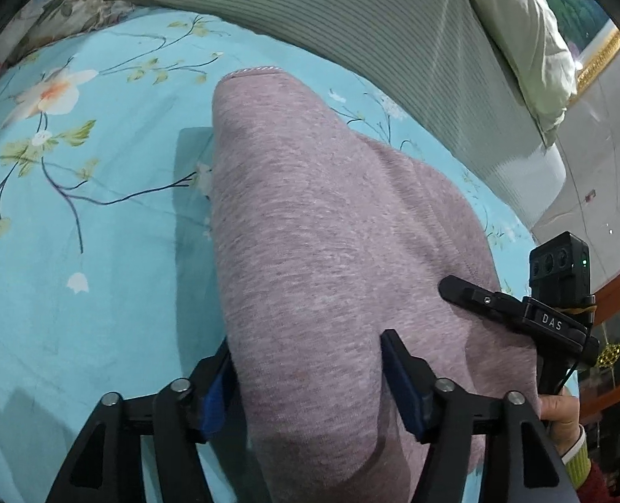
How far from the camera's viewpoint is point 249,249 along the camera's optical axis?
0.092 meters

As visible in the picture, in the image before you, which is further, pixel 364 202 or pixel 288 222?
pixel 364 202

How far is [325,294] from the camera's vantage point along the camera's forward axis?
8.8 cm

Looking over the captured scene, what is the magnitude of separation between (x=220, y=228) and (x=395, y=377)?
91mm

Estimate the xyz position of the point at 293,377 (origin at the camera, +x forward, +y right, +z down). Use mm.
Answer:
(76, -5, 40)

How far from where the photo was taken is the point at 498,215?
0.494 meters

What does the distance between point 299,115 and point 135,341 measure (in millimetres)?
141

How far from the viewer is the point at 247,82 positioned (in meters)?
0.132

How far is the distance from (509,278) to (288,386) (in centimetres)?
48.4

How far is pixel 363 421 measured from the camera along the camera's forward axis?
0.252 ft

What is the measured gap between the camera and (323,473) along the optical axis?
0.219 feet

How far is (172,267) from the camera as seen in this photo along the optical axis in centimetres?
12.1

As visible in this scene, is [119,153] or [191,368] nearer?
[191,368]

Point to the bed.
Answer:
(85, 245)

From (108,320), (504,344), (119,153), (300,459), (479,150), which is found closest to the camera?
(300,459)

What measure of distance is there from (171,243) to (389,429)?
0.454 ft

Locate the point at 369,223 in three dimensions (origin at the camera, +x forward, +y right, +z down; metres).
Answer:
(0.155, 0.036, -0.017)

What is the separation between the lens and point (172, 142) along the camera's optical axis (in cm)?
15.9
